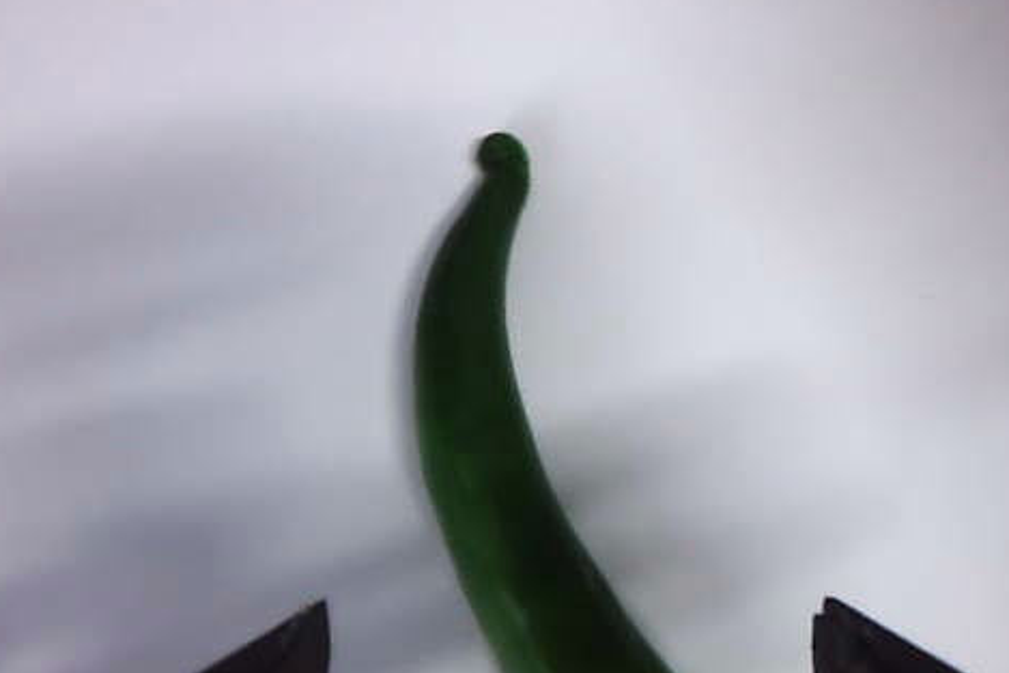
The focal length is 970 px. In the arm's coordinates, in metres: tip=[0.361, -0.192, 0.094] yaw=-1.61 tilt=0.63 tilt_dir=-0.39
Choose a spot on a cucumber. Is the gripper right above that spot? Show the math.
Cucumber: at (517, 504)
Spot straight below the gripper: (513, 642)
Error right in the image: about 0.001 m
Error up in the image: about 0.025 m
Image right, in the arm's axes = (cos(yaw), sin(yaw)) = (cos(-1.61), sin(-1.61)) = (-0.039, -0.999)
Image up, in the arm's axes = (-sin(yaw), cos(yaw)) = (0.999, -0.039)
Move = error right * image right + error up * image up = 0.001 * (-0.039, -0.999) + 0.025 * (0.999, -0.039) = (0.025, -0.002) m
New position = tip + move = (0.361, -0.192) + (0.025, -0.002) = (0.386, -0.194) m
Distance to move = sqrt(0.025^2 + (-0.002)^2) = 0.025 m
Lined up (within 0.02 m)? 0.025 >= 0.02, so no
